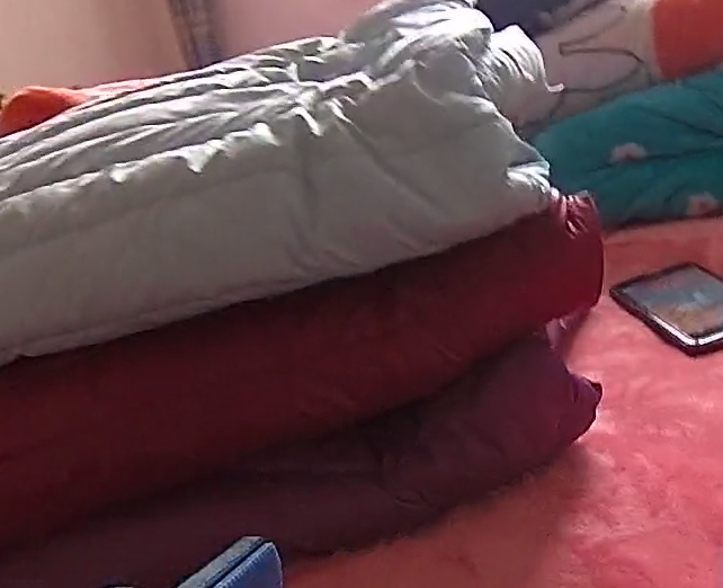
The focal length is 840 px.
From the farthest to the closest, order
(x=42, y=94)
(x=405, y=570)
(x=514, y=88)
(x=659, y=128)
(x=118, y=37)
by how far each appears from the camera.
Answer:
(x=118, y=37)
(x=42, y=94)
(x=659, y=128)
(x=514, y=88)
(x=405, y=570)

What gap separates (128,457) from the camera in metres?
0.323

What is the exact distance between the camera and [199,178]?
0.346 m

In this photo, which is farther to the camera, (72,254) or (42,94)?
(42,94)

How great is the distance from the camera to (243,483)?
1.104 feet

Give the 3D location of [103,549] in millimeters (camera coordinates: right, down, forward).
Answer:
(-114, 106, 335)

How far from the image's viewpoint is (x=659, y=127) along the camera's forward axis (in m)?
0.656

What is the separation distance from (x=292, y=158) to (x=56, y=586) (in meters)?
0.211

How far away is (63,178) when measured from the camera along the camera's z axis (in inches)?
15.46

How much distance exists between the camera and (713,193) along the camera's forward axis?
25.51 inches

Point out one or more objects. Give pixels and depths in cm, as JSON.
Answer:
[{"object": "plum-coloured coat", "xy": [443, 460], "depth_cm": 33.2}, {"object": "dark red coat", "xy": [172, 403], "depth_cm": 32.0}, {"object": "pale grey-green coat", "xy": [150, 234], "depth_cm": 34.2}]

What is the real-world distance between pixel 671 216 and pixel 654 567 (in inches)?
17.44

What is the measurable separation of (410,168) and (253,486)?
144 millimetres

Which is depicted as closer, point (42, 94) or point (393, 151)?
point (393, 151)

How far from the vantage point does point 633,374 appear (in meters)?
0.424

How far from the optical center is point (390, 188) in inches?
13.11

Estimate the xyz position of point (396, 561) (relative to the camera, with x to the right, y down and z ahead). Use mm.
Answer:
(12, 108, 327)

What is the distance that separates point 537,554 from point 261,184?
7.26 inches
